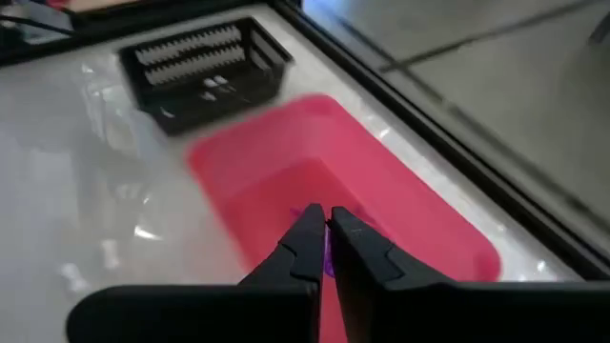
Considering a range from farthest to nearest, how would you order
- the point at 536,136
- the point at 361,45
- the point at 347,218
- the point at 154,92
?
the point at 361,45, the point at 536,136, the point at 154,92, the point at 347,218

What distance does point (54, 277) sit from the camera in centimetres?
22.4

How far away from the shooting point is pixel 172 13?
1.492 feet

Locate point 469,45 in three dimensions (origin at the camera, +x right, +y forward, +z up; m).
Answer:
(1.100, 2.044, 0.828)

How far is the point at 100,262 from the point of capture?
9.14 inches

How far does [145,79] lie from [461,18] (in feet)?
8.450

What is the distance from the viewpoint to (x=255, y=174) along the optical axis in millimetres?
277

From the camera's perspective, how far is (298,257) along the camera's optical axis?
0.068m

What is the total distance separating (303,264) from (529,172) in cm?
166.1

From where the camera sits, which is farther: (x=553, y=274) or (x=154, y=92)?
(x=154, y=92)

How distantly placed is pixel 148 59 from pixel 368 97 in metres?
0.249

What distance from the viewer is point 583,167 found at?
1.408 meters

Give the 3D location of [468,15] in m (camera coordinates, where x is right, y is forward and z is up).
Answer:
(1.241, 2.317, 1.163)

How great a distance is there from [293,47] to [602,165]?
171.8 cm

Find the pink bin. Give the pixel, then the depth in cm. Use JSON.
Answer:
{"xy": [419, 224], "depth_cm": 21.7}

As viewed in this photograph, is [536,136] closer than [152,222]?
No

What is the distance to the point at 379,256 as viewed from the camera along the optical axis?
7.0 cm

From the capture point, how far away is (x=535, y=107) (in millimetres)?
1667
